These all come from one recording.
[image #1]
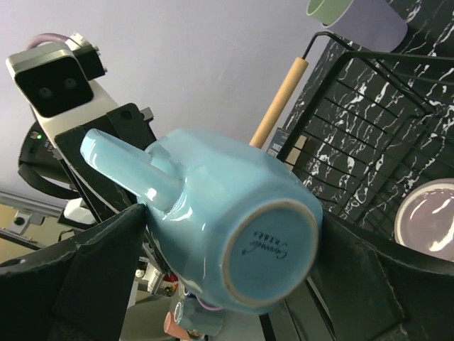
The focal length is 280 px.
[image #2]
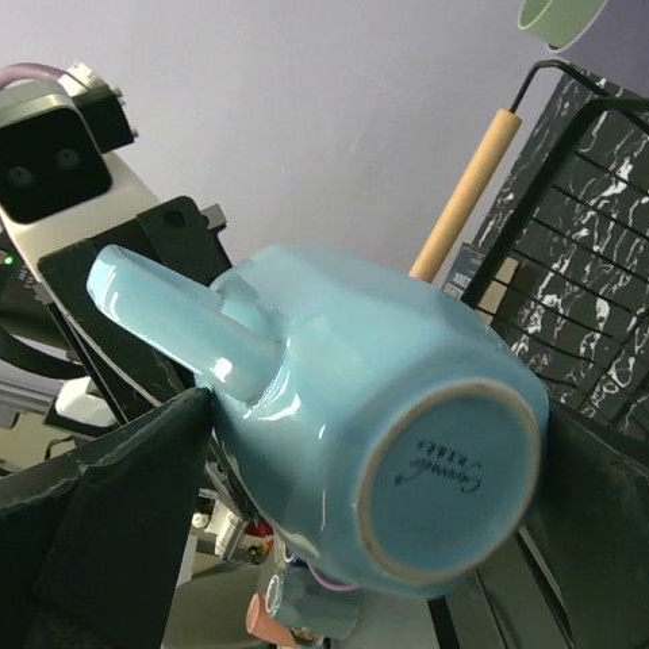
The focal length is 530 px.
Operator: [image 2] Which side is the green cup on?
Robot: right
